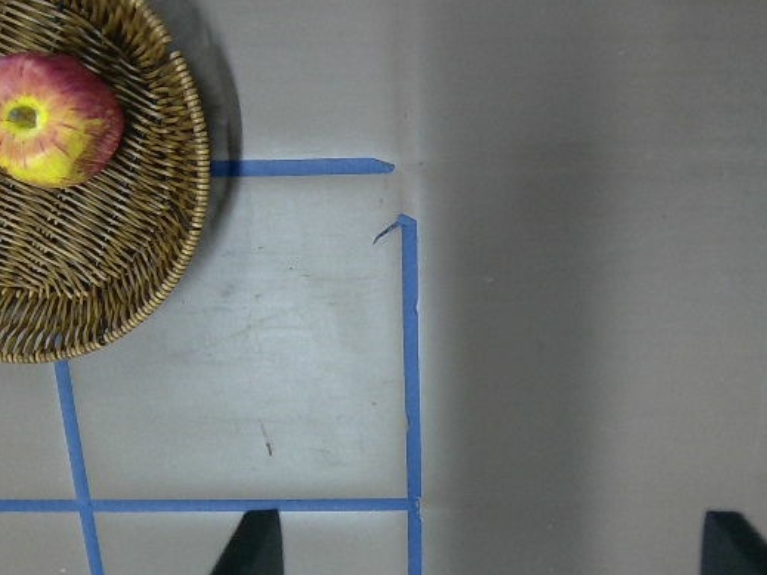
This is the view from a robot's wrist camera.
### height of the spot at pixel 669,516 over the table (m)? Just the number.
0.000

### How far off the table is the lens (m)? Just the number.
0.429

